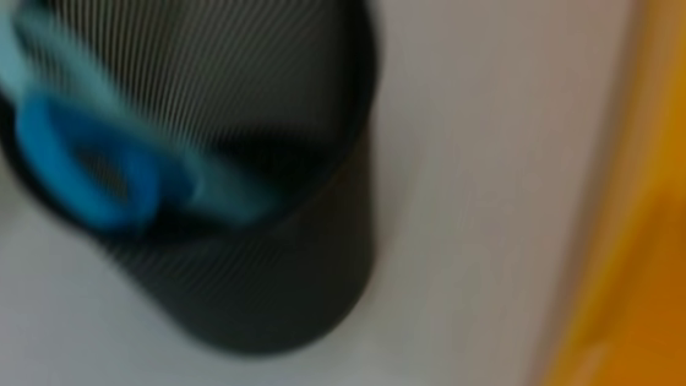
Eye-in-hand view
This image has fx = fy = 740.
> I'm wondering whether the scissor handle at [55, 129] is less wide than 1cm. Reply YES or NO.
NO
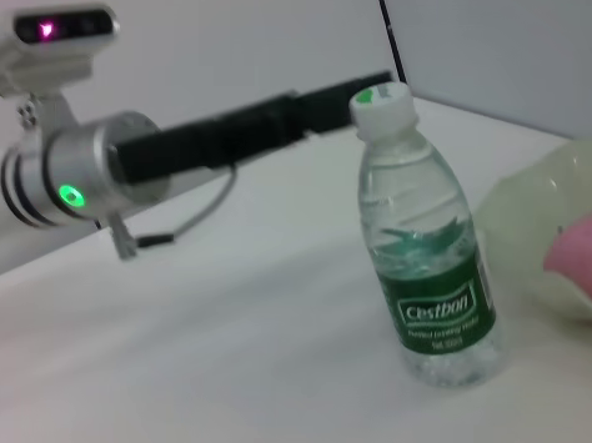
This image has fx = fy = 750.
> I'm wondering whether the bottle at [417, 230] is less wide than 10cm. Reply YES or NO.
YES
